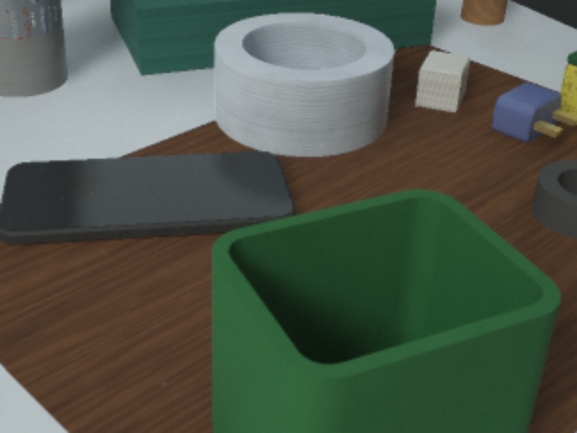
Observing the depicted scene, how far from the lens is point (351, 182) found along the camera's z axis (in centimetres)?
49.9

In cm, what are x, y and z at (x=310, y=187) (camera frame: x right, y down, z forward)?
(1.2, -1.6, 49.2)

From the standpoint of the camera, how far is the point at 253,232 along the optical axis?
0.306 meters

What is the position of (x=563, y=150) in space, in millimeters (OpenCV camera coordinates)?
(165, -40, 541)

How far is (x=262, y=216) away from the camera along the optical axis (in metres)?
0.451

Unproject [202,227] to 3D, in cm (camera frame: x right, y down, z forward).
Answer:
(-4.3, 0.5, 44.5)

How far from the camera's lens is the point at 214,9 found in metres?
0.601

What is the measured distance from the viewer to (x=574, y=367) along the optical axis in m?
0.379

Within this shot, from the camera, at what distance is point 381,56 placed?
0.530 metres

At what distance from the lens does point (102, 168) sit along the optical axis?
485 millimetres

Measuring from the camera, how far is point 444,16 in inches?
28.80

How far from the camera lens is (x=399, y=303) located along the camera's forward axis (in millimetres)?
356
